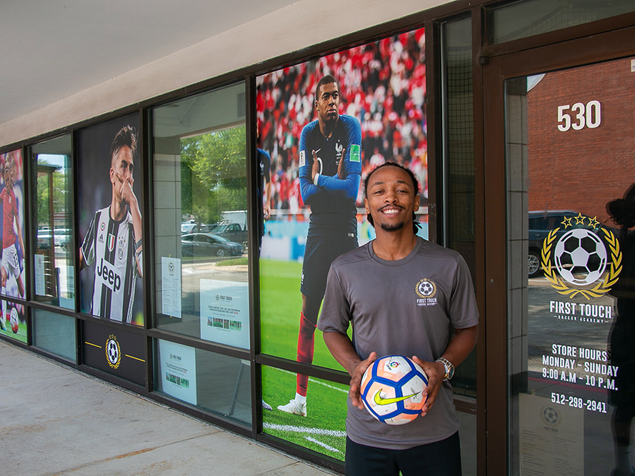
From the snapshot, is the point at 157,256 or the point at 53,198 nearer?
the point at 157,256

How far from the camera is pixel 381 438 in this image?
211 centimetres

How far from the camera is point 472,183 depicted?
3.27m

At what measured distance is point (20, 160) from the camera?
8.39 m

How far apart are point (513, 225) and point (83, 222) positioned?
5421mm

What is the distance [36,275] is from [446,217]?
6.66m

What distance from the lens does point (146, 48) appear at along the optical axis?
17.2 feet

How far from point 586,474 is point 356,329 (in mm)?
1509

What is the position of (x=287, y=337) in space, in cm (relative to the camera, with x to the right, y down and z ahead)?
(-22, 73, 441)

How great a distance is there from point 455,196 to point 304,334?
1.56 metres

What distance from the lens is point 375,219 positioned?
88.9 inches

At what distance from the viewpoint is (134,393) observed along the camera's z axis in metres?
6.03

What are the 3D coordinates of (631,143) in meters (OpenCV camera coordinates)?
(1.39, -0.42, 2.64)

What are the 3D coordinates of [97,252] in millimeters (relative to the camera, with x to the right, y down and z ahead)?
(-2465, 168, 6695)

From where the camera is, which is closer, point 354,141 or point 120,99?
point 354,141

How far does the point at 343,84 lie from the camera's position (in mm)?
3935

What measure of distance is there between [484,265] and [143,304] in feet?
12.4

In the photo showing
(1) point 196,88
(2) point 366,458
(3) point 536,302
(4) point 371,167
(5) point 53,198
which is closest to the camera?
(2) point 366,458

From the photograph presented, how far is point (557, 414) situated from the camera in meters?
2.93

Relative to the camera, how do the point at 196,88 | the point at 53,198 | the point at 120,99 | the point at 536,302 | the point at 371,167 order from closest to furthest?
the point at 536,302
the point at 371,167
the point at 196,88
the point at 120,99
the point at 53,198

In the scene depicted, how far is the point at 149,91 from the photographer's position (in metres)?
5.76

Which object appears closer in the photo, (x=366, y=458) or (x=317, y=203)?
(x=366, y=458)

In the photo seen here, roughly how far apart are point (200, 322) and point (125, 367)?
1.57 meters
